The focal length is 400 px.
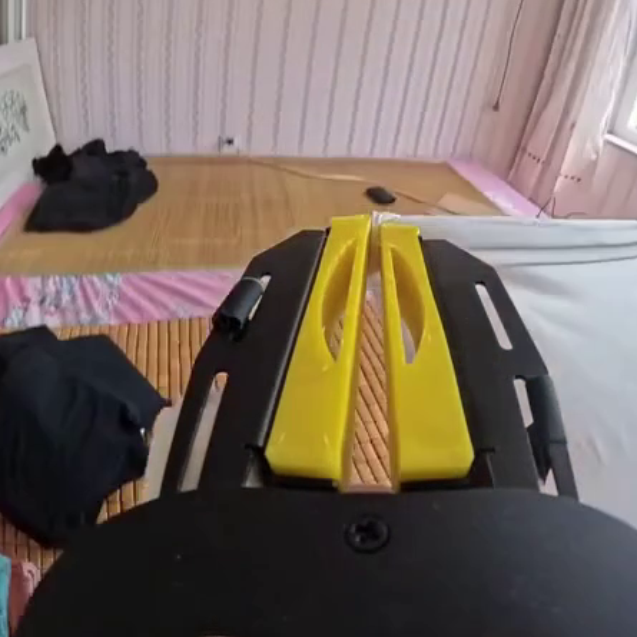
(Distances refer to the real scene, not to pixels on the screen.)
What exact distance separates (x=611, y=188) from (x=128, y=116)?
246.1 centimetres

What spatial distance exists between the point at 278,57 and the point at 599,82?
1.668 m

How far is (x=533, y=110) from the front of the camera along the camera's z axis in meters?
1.863

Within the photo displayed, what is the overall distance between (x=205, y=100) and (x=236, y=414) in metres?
1.816

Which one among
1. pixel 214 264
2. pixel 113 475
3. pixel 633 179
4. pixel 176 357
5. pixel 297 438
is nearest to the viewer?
pixel 297 438

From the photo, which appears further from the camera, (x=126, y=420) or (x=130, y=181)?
(x=130, y=181)

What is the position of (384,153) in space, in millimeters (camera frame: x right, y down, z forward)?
(324, -827, 1897)

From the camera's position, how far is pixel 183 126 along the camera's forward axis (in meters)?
1.603

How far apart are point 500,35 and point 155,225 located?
191.0cm

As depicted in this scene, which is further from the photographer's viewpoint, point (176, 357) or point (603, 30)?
point (603, 30)

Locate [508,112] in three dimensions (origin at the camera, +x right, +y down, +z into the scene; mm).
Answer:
(1068, -1133, 1881)

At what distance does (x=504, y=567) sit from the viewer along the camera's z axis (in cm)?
4.8

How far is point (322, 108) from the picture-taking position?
5.524 feet

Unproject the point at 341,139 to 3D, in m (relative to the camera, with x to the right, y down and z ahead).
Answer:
(0.096, -0.851, 1.799)

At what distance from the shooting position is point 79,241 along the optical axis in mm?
1149

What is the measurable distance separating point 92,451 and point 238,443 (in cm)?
64.2

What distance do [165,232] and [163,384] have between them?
0.602m

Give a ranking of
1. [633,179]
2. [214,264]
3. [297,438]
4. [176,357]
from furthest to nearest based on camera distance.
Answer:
1. [633,179]
2. [214,264]
3. [176,357]
4. [297,438]

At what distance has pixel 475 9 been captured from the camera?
4.855 feet

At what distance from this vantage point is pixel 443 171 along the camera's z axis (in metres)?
1.847

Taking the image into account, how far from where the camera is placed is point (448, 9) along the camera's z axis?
1.465 m

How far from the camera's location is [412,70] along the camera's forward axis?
164.2cm

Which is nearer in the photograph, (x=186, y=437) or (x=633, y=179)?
(x=186, y=437)
